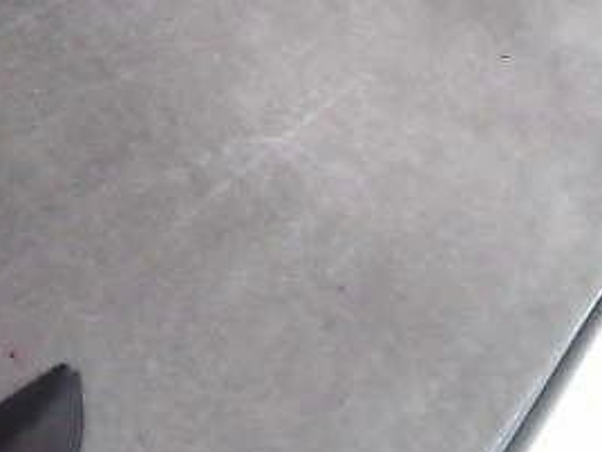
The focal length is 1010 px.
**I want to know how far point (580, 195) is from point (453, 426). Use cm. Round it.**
14 cm

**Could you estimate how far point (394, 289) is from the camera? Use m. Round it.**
0.41 m

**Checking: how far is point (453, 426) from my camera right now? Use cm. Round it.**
39 cm

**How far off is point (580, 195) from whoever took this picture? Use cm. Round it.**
48 cm

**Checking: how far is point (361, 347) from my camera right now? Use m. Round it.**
0.39 m

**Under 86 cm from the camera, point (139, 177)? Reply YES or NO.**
YES

